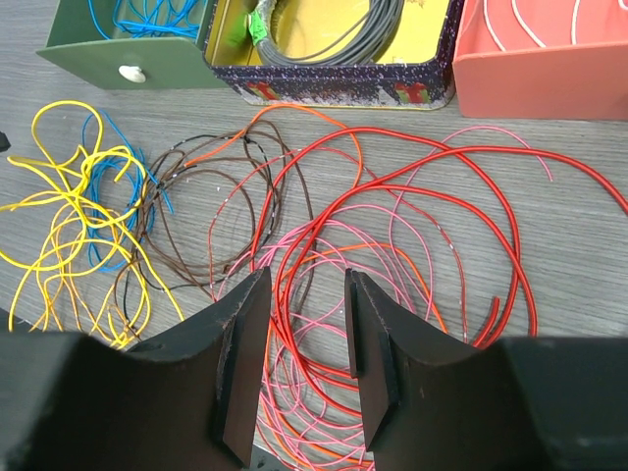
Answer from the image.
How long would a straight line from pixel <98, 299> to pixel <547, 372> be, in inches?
About 15.2 in.

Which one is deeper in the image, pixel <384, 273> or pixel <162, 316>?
Pixel <162, 316>.

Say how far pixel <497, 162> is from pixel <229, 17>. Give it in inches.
About 8.7 in.

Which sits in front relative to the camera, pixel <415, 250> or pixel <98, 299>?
Pixel <415, 250>.

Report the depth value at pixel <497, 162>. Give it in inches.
About 9.2 in.

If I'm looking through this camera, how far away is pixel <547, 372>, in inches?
About 1.3 in.

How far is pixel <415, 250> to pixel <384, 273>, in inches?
About 1.0 in.

